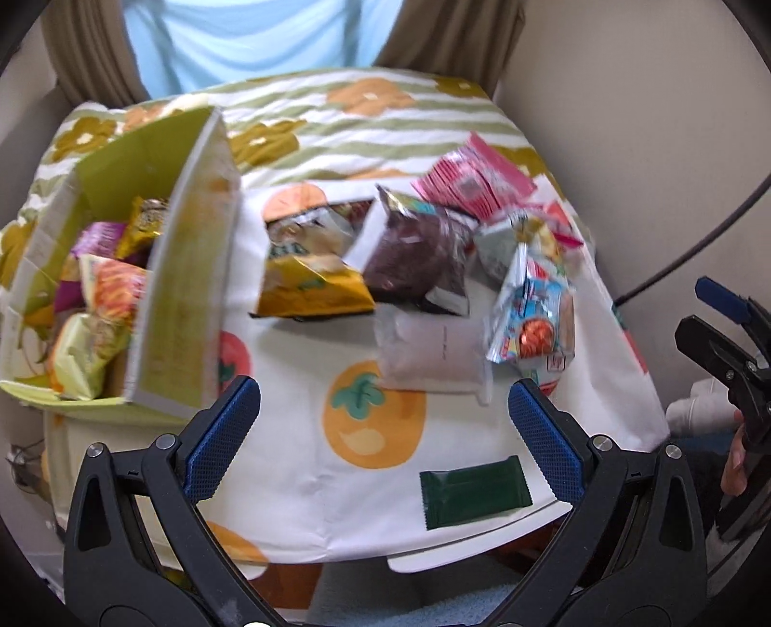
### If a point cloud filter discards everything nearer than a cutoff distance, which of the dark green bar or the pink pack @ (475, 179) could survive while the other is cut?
the pink pack

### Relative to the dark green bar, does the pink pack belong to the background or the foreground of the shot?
the background

